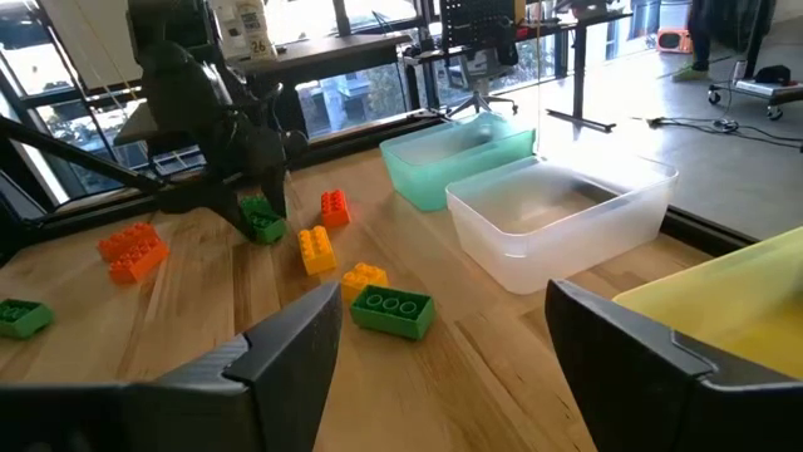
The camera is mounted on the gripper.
How wide do my fingers need to spread to hold the green brick at (399, 318)? Reply in plain English.
Answer:
The green brick at (399, 318) has a width of 3.7 cm.
depth from camera for the green brick at (399, 318)
Reply in plain English.
Answer:
The camera is separated from the green brick at (399, 318) by 32.0 cm.
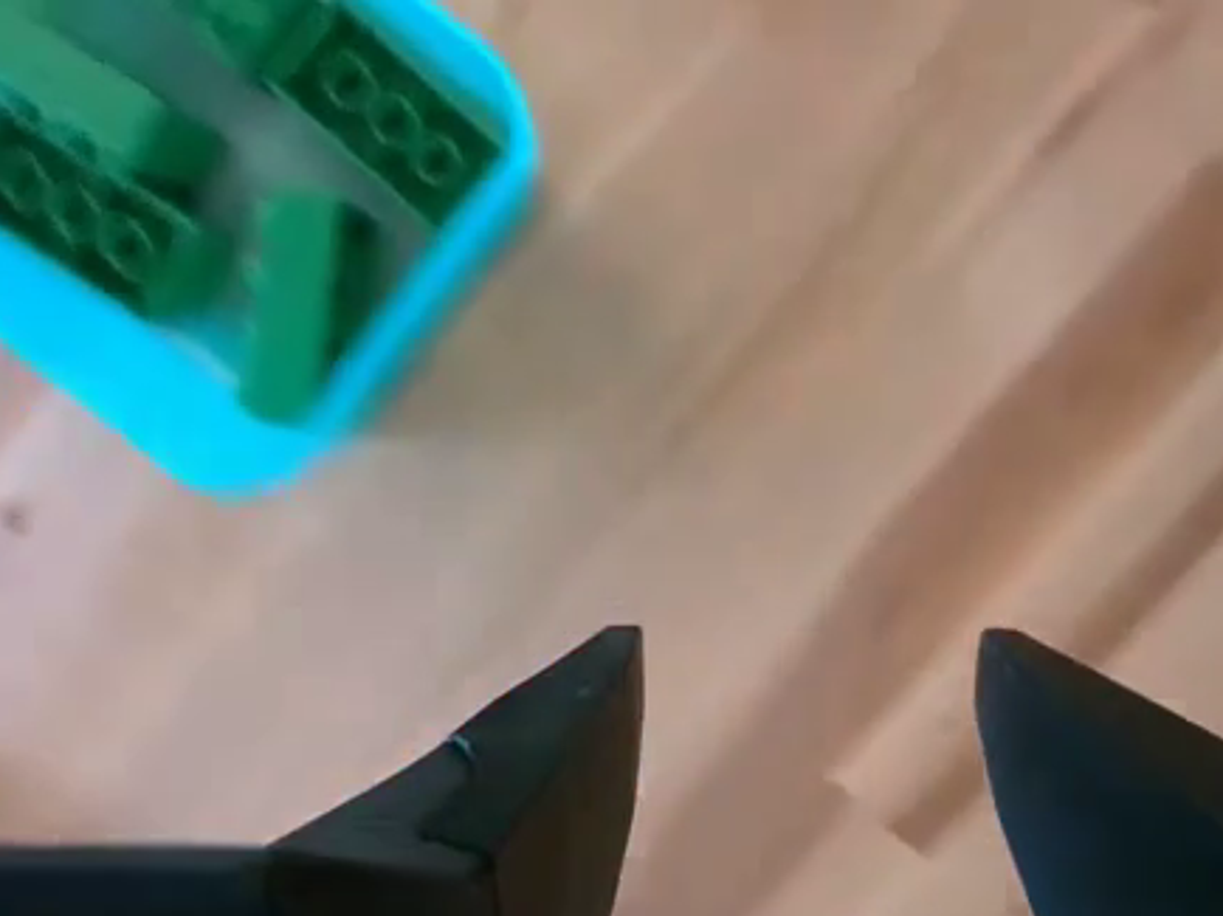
depth from camera for the green block at (314, 271)
Reply in plain English.
Answer:
The camera is separated from the green block at (314, 271) by 25.0 cm.
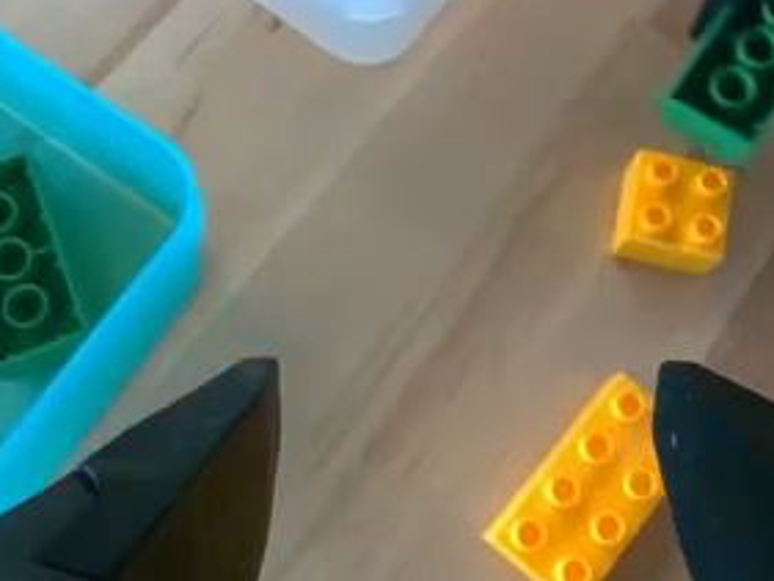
depth from camera for the yellow block at (676, 205)
Reply in plain English.
Answer:
The camera is separated from the yellow block at (676, 205) by 29.1 cm.
